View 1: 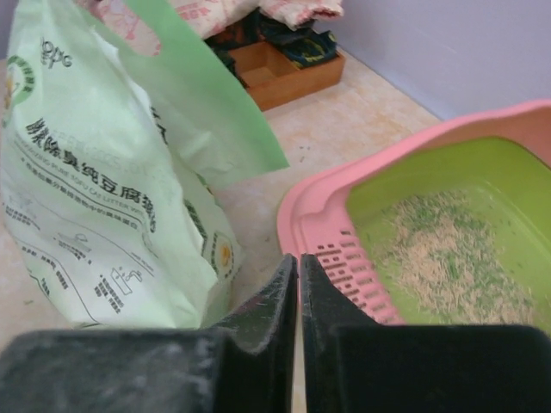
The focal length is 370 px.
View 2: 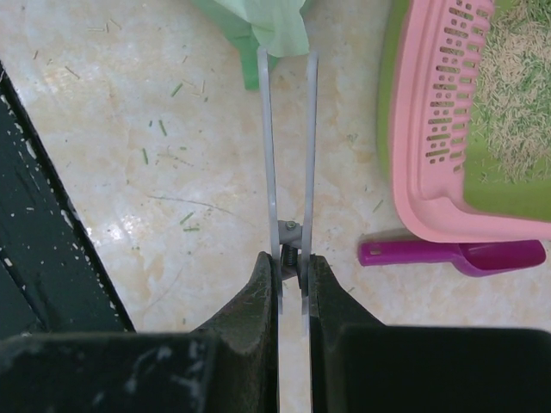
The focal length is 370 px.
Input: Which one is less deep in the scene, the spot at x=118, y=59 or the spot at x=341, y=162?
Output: spot at x=118, y=59
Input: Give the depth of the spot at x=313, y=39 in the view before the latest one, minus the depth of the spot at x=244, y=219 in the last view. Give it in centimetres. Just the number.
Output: 20.8
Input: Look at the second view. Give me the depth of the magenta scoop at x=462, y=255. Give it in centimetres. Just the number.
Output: 39.8
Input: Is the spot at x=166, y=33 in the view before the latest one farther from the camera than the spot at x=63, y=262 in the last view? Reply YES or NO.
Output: NO
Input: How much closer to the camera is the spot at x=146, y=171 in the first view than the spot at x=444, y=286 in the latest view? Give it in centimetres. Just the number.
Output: 26.6
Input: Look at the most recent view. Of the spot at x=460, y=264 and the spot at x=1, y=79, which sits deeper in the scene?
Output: spot at x=460, y=264
